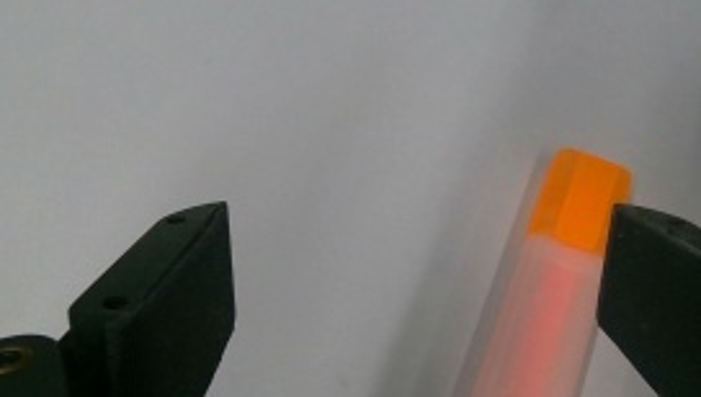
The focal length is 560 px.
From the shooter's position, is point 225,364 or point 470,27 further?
point 470,27

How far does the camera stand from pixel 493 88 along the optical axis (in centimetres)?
21.0

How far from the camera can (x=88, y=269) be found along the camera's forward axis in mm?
180

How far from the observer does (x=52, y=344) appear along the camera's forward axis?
74mm

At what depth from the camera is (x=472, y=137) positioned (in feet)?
0.66

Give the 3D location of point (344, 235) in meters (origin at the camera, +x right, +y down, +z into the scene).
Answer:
(-0.002, 0.012, 0.183)

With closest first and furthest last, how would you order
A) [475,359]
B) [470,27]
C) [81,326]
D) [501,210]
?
[81,326], [475,359], [501,210], [470,27]

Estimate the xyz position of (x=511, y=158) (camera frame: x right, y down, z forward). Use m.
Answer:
(0.057, -0.014, 0.196)

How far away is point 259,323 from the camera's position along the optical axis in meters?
0.17

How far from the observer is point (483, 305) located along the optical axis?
171 mm

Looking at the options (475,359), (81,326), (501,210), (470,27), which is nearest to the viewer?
(81,326)

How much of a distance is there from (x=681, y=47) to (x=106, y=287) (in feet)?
0.75

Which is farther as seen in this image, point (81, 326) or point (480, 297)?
point (480, 297)

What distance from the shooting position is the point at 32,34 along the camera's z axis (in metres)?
0.23

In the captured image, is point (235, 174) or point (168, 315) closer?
point (168, 315)

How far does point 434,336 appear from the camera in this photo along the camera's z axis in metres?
0.17

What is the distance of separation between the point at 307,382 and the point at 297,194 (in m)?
0.06

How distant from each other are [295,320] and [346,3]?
132mm

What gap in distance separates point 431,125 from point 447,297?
0.214 ft

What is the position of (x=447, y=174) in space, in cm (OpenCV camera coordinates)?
(3.4, -0.8, 19.3)

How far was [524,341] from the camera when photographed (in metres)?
0.15

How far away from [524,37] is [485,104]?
1.49 inches

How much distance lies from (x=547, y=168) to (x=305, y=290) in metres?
0.09
